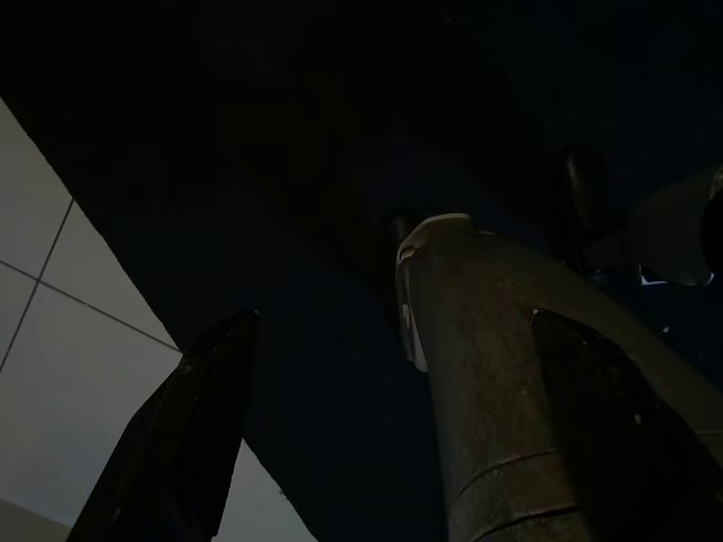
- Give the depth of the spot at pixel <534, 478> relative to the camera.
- approximately 0.097 m
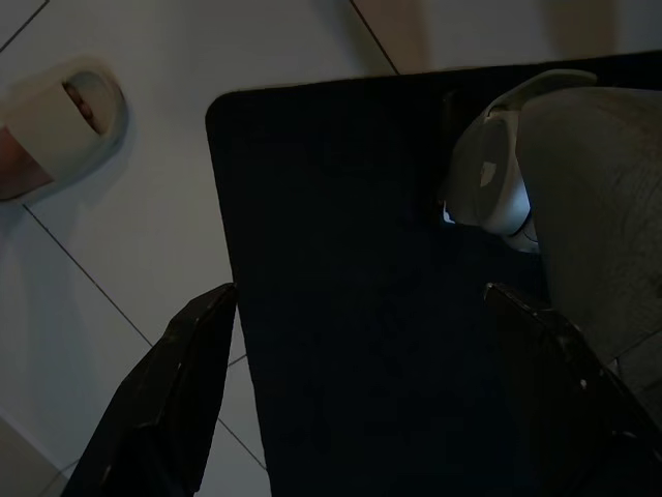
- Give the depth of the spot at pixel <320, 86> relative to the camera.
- approximately 0.517 m
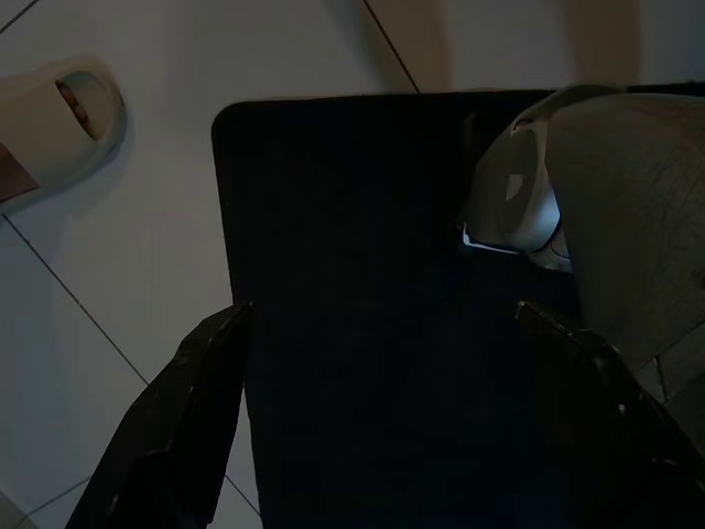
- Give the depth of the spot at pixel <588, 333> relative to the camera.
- approximately 0.085 m
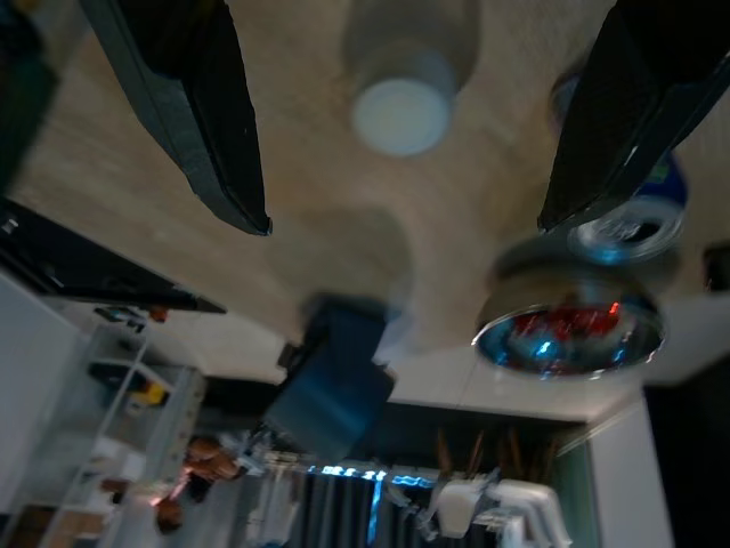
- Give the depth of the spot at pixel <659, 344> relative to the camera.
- approximately 0.392 m
